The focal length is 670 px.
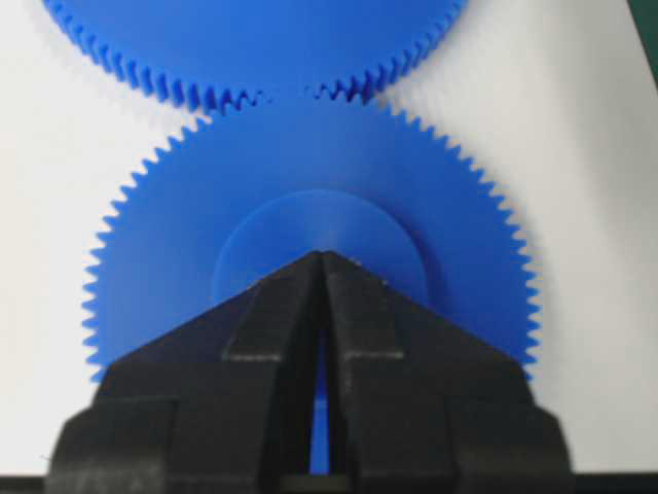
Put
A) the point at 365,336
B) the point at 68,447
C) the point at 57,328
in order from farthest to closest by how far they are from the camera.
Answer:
the point at 57,328 > the point at 365,336 > the point at 68,447

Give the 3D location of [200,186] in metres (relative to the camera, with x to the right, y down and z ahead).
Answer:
(-0.033, -0.018, 0.177)

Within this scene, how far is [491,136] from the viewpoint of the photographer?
204 mm

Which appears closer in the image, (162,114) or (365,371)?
(365,371)

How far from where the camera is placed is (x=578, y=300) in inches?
7.86

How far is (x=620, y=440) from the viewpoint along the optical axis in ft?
0.640

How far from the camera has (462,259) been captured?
0.179 metres

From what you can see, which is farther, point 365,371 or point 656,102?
point 656,102

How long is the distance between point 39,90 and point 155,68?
44 millimetres

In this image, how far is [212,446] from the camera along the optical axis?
0.223ft

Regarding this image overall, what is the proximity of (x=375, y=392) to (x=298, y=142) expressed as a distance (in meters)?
0.110

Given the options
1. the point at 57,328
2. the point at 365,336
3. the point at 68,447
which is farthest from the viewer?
the point at 57,328

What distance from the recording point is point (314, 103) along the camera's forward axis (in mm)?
179

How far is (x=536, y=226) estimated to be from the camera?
0.201 meters

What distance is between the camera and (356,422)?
7.3 centimetres

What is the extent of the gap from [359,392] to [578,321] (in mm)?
140

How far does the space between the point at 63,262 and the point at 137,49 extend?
0.209 feet

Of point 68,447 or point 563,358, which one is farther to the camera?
point 563,358

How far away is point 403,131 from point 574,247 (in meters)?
0.066

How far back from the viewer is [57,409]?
187mm

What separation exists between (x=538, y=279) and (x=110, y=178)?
0.130 m

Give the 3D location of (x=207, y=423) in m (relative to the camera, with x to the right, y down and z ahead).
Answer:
(-0.013, 0.018, 0.071)

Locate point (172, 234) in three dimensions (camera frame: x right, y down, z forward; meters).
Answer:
(-0.040, -0.006, 0.176)
